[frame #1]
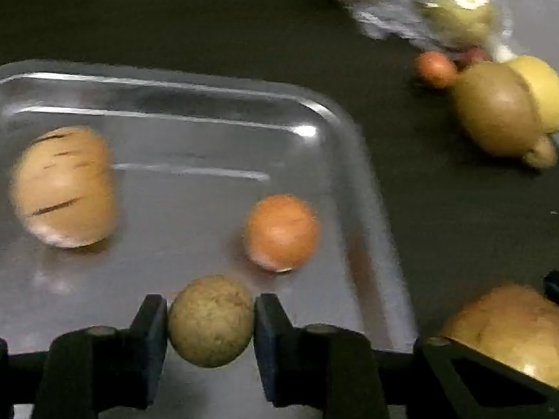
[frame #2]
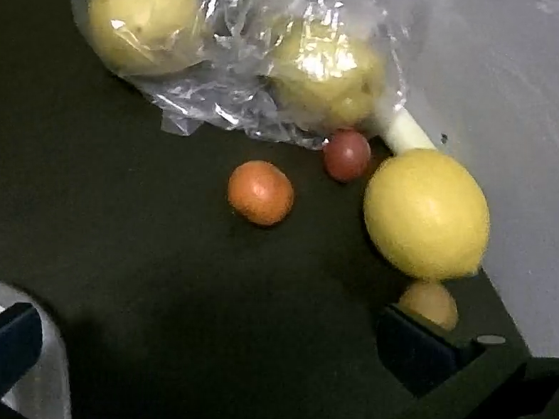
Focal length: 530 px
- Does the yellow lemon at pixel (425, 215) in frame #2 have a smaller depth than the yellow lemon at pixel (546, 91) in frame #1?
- Yes.
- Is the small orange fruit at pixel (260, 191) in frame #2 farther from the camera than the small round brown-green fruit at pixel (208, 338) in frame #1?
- Yes.
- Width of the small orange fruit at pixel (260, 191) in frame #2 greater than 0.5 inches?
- Yes.
